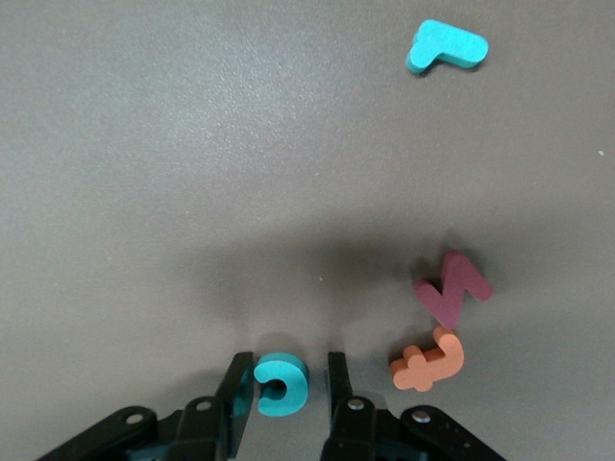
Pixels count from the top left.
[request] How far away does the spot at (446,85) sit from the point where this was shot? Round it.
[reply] 14 centimeters or so.
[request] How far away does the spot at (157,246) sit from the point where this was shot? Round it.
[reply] 15 centimeters or so.
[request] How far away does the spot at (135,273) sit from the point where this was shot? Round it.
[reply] 15 centimeters or so.
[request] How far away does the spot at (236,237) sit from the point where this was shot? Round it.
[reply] 15 centimeters or so.
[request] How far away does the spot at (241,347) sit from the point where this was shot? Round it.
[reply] 16 centimeters or so.
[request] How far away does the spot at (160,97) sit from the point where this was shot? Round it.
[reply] 14 centimeters or so.
